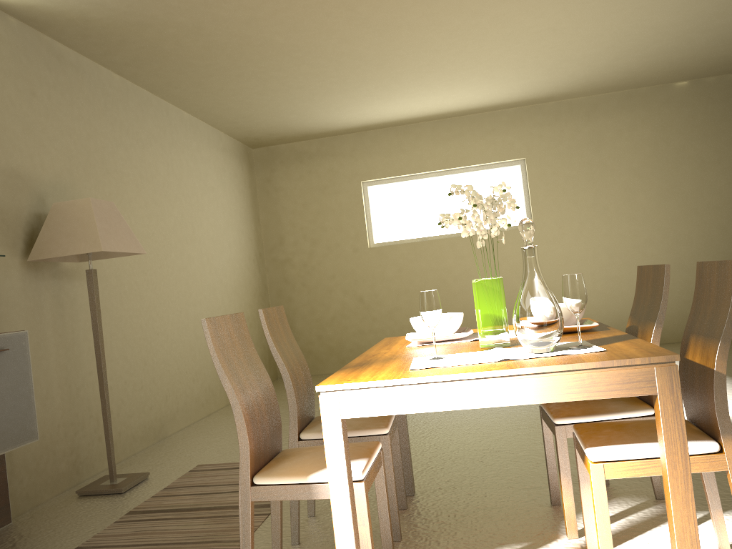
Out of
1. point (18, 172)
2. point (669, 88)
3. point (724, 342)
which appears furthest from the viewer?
point (669, 88)

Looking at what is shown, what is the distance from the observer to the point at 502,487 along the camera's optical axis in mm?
3131

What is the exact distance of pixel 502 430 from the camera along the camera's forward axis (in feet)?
13.9

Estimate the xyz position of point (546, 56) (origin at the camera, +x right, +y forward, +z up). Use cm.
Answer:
(168, 589, 203)

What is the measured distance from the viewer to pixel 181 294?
5808mm

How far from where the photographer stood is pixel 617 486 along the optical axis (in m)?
2.96

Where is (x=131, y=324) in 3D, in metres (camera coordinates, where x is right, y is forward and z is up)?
(-1.82, 4.93, -0.39)

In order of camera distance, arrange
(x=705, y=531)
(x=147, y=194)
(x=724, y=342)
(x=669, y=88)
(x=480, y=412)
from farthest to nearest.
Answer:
(x=669, y=88), (x=147, y=194), (x=480, y=412), (x=705, y=531), (x=724, y=342)

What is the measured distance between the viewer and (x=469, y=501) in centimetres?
299

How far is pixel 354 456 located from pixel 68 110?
11.6ft

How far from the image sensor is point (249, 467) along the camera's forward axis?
6.97 feet

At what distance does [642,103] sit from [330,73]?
12.9 feet

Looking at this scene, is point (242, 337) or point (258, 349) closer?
point (242, 337)

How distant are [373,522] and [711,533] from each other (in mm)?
1356

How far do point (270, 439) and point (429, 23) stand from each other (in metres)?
3.64

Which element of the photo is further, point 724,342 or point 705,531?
point 705,531

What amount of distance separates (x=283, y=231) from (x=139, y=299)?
326 centimetres

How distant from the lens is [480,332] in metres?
2.30

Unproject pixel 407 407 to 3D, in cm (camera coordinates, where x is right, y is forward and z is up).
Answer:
(12, 181, -38)

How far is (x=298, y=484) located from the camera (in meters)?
2.09

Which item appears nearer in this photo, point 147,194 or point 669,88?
point 147,194

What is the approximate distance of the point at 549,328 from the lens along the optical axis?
193 cm

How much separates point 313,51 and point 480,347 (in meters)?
3.59
